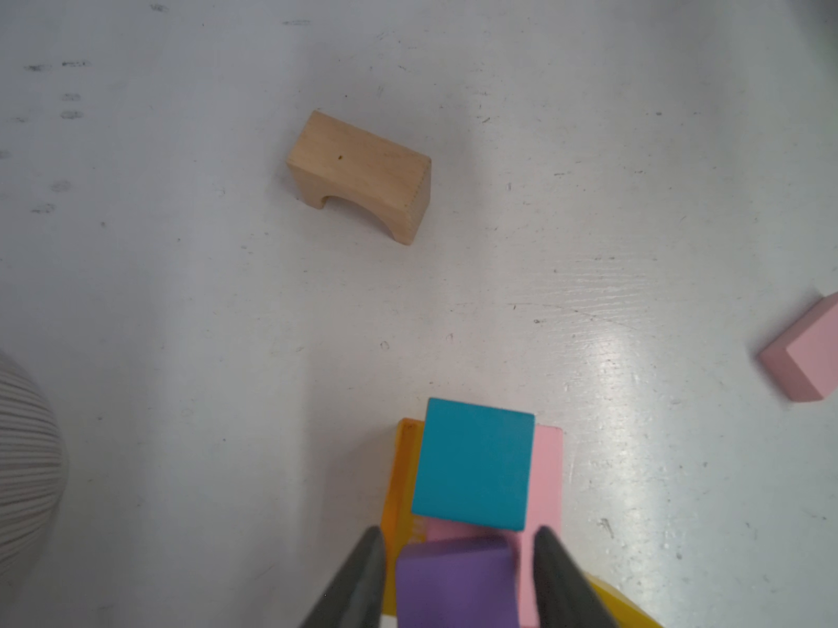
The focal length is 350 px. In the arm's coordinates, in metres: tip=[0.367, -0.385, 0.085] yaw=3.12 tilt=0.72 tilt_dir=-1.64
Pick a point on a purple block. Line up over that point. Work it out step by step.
Purple block: at (453, 576)
Where the gripper would land: (452, 547)
Error right in the image ≈ 0.000 m
Error up in the image ≈ -0.005 m
Image right, in the arm's axes = (cos(yaw), sin(yaw)) = (cos(3.12), sin(3.12)) = (-1.000, 0.022)
Image up, in the arm's axes = (-sin(yaw), cos(yaw)) = (-0.022, -1.000)
Move = error right * image right + error up * image up = 0.000 * (-1.000, 0.022) + (-0.005) * (-0.022, -1.000) = (0.000, 0.005) m
Target = tip + move = (0.367, -0.385) + (0.000, 0.005) = (0.367, -0.380) m
Length of the move = sqrt(0.000^2 + 0.005^2) = 0.005 m
Lined up before the move (within 0.02 m)? 0.005 < 0.02, so yes
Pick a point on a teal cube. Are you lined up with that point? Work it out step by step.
Teal cube: at (471, 487)
Where the gripper would land: (452, 547)
Error right in the image ≈ 0.005 m
Error up in the image ≈ 0.014 m
Image right, in the arm's axes = (cos(yaw), sin(yaw)) = (cos(3.12), sin(3.12)) = (-1.000, 0.022)
Image up, in the arm's axes = (-sin(yaw), cos(yaw)) = (-0.022, -1.000)
Move = error right * image right + error up * image up = 0.005 * (-1.000, 0.022) + 0.014 * (-0.022, -1.000) = (-0.005, -0.014) m
Target = tip + move = (0.367, -0.385) + (-0.005, -0.014) = (0.362, -0.399) m
Length of the move = sqrt((-0.005)^2 + (-0.014)^2) = 0.015 m
Lined up (within 0.02 m)? 0.015 < 0.02, so yes
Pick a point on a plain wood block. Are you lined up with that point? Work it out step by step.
Plain wood block: at (349, 164)
Where the gripper would land: (452, 547)
Error right in the image ≈ -0.045 m
Error up in the image ≈ 0.140 m
Image right, in the arm's axes = (cos(yaw), sin(yaw)) = (cos(3.12), sin(3.12)) = (-1.000, 0.022)
Image up, in the arm's axes = (-sin(yaw), cos(yaw)) = (-0.022, -1.000)
Move = error right * image right + error up * image up = -0.045 * (-1.000, 0.022) + 0.140 * (-0.022, -1.000) = (0.042, -0.141) m
Target = tip + move = (0.367, -0.385) + (0.042, -0.141) = (0.409, -0.526) m
Length of the move = sqrt(0.042^2 + (-0.141)^2) = 0.147 m
Lined up (within 0.02 m)? 0.147 >= 0.02, so no
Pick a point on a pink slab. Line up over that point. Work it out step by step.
Pink slab: at (809, 360)
Where the gripper would land: (452, 547)
Error right in the image ≈ 0.183 m
Error up in the image ≈ 0.063 m
Image right, in the arm's axes = (cos(yaw), sin(yaw)) = (cos(3.12), sin(3.12)) = (-1.000, 0.022)
Image up, in the arm's axes = (-sin(yaw), cos(yaw)) = (-0.022, -1.000)
Move = error right * image right + error up * image up = 0.183 * (-1.000, 0.022) + 0.063 * (-0.022, -1.000) = (-0.184, -0.059) m
Target = tip + move = (0.367, -0.385) + (-0.184, -0.059) = (0.183, -0.444) m
Length of the move = sqrt((-0.184)^2 + (-0.059)^2) = 0.193 m
Lined up before the move (within 0.02 m)? 0.193 >= 0.02, so no
